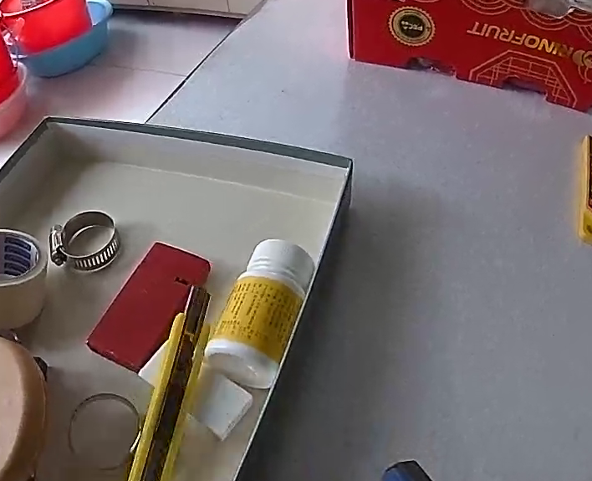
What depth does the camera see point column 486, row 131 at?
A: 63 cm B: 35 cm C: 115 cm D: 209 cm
B
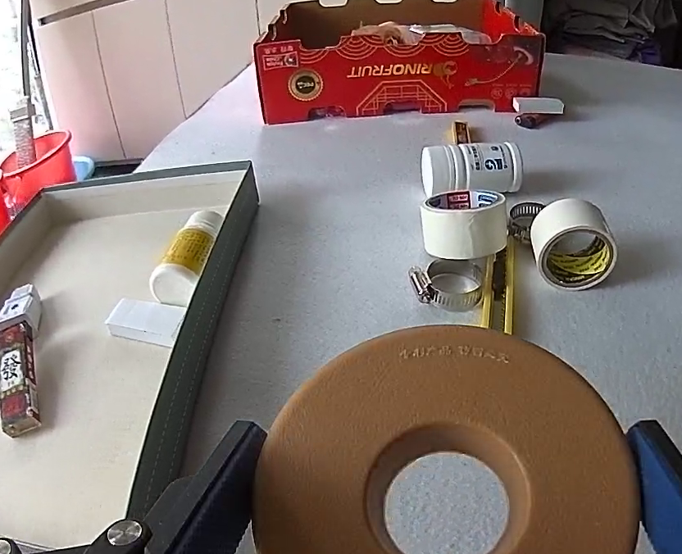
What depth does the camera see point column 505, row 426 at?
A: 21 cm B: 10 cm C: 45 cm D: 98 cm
B
